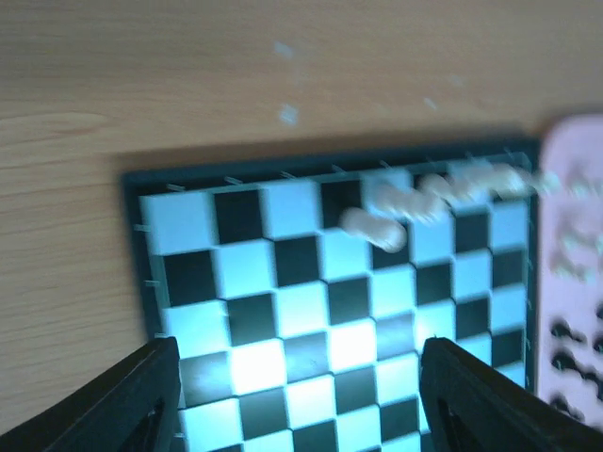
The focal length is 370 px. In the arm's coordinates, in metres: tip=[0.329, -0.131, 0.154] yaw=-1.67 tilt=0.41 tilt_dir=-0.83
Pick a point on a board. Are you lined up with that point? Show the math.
Board: pixel (300, 324)
Spot straight below the gripper: (239, 260)
Gap right in the picture: about 0.036 m
Gap up in the picture: about -0.044 m
Picture right, in the arm's axes = (cos(yaw), sin(yaw)) = (cos(-1.67), sin(-1.67)) = (-0.099, -0.995)
Picture up, in the arm's axes = (-sin(yaw), cos(yaw)) = (0.995, -0.099)
Move = gap right * picture right + gap up * picture up = 0.036 * (-0.099, -0.995) + (-0.044) * (0.995, -0.099) = (-0.047, -0.031) m
Goal = tip + move = (0.329, -0.131) + (-0.047, -0.031) = (0.282, -0.162) m
Length of the move = sqrt((-0.047)^2 + (-0.031)^2) = 0.056 m
Lined up (within 0.02 m)? 0.056 >= 0.02, so no
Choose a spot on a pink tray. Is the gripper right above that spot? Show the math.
Pink tray: pixel (572, 151)
Spot straight below the gripper: (239, 260)
Gap right in the picture: about 0.263 m
Gap up in the picture: about 0.068 m
Picture right, in the arm's axes = (cos(yaw), sin(yaw)) = (cos(-1.67), sin(-1.67)) = (-0.099, -0.995)
Picture up, in the arm's axes = (-sin(yaw), cos(yaw)) = (0.995, -0.099)
Move = gap right * picture right + gap up * picture up = 0.263 * (-0.099, -0.995) + 0.068 * (0.995, -0.099) = (0.042, -0.268) m
Goal = tip + move = (0.329, -0.131) + (0.042, -0.268) = (0.371, -0.399) m
Length of the move = sqrt(0.042^2 + (-0.268)^2) = 0.271 m
Lined up (within 0.02 m)? 0.271 >= 0.02, so no
